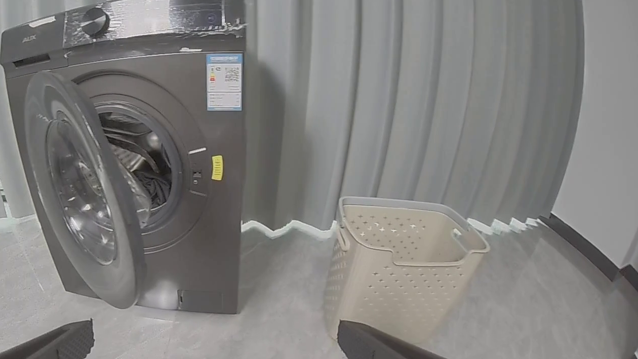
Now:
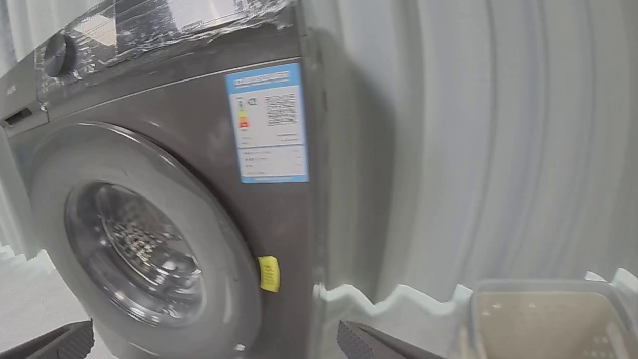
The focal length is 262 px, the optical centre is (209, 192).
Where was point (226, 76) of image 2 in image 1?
[206, 54]
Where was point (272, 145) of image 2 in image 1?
[225, 92]
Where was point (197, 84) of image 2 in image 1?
[190, 55]
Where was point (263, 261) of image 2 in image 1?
[213, 156]
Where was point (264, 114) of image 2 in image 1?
[223, 75]
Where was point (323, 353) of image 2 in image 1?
[243, 270]
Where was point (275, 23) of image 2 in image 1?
[235, 34]
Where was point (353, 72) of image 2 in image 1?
[264, 68]
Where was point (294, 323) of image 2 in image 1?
[230, 201]
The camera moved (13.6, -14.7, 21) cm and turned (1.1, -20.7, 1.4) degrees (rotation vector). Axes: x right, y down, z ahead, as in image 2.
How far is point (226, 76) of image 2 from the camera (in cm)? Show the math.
Same point in image 1: (206, 54)
Lens distortion: too large to triangulate
Depth ≈ 22.6 cm
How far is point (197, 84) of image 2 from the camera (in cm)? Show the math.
Same point in image 1: (190, 55)
Lens distortion: too large to triangulate
Depth ≈ 24.1 cm
